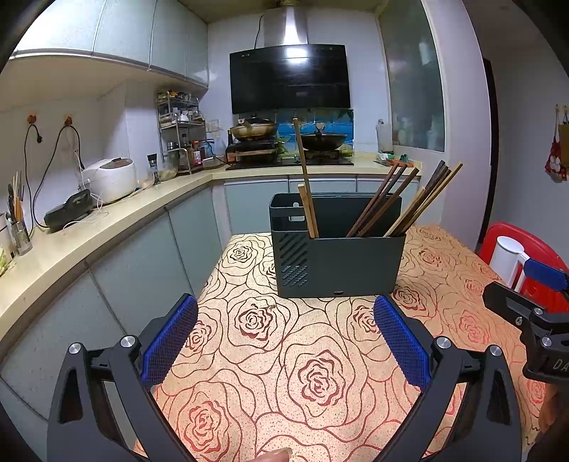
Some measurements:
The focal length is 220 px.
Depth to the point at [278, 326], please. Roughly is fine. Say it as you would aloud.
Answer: thirty-one centimetres
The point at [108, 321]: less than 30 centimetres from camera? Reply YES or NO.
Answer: NO
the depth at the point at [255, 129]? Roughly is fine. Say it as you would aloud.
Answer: one hundred twenty-one centimetres
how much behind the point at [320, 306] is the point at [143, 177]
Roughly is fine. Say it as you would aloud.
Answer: seventy centimetres
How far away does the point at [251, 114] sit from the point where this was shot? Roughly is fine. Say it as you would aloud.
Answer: one hundred forty-eight centimetres
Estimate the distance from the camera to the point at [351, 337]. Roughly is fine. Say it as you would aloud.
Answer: twenty-eight centimetres
